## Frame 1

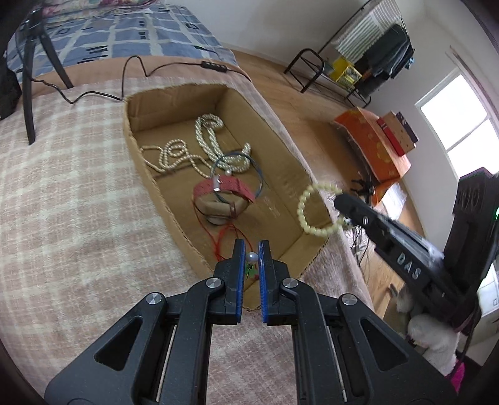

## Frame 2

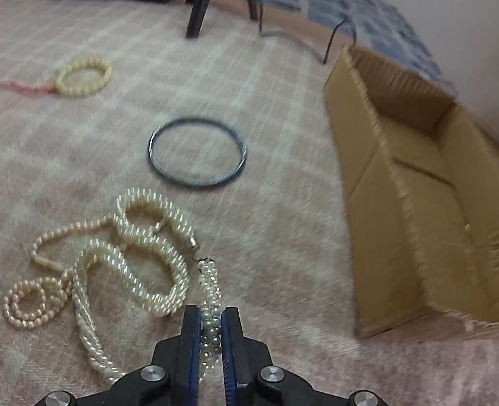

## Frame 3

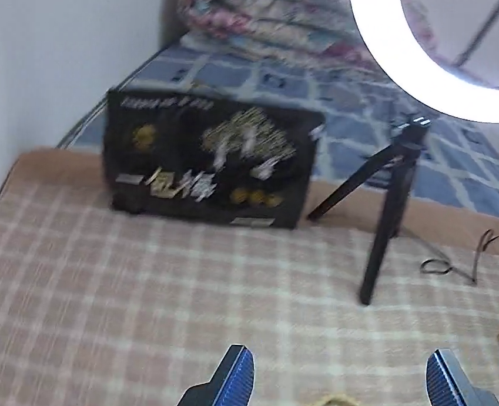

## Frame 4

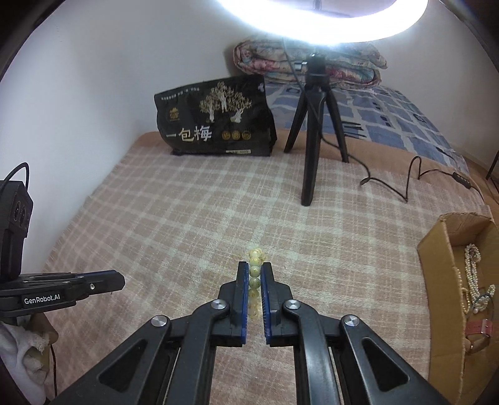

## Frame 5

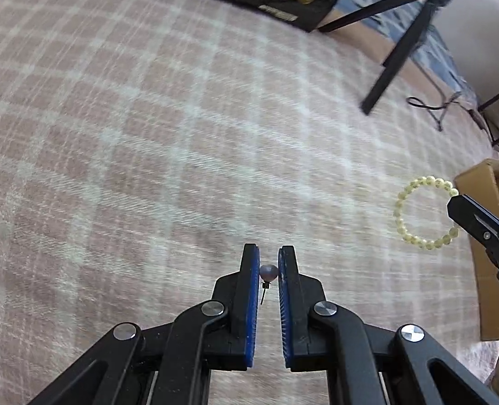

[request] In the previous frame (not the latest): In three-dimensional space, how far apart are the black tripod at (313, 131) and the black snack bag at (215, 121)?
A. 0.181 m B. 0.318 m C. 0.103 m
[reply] A. 0.181 m
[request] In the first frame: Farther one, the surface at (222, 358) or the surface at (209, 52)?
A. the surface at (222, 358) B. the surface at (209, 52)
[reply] B. the surface at (209, 52)
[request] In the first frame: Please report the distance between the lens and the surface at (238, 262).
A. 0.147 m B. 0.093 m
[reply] B. 0.093 m
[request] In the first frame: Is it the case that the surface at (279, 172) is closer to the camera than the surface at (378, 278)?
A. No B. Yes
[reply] B. Yes
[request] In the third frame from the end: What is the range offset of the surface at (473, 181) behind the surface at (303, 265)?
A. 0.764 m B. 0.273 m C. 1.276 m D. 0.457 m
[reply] B. 0.273 m
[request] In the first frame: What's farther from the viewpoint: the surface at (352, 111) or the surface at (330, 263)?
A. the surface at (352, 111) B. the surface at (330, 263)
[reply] A. the surface at (352, 111)
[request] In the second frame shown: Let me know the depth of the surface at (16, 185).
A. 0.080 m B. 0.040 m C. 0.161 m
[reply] C. 0.161 m
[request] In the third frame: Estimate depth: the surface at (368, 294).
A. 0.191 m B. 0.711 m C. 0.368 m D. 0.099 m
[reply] C. 0.368 m
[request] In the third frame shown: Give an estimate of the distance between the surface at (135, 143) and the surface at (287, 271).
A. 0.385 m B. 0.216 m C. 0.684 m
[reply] B. 0.216 m
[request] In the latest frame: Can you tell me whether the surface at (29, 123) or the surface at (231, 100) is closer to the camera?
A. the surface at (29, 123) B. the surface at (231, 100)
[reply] A. the surface at (29, 123)
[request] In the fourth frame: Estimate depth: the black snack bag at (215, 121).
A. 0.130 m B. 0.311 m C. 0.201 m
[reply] B. 0.311 m
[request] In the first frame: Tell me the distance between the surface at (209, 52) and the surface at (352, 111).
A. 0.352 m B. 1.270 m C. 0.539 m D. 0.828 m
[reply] B. 1.270 m
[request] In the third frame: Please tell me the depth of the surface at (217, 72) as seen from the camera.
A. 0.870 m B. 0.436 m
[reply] A. 0.870 m
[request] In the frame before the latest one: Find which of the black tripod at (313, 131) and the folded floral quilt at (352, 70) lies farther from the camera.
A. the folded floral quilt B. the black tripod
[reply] A. the folded floral quilt
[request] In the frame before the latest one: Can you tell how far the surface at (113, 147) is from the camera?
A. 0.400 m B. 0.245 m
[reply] A. 0.400 m
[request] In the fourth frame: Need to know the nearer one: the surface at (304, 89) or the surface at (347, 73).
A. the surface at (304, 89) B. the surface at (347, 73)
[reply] A. the surface at (304, 89)
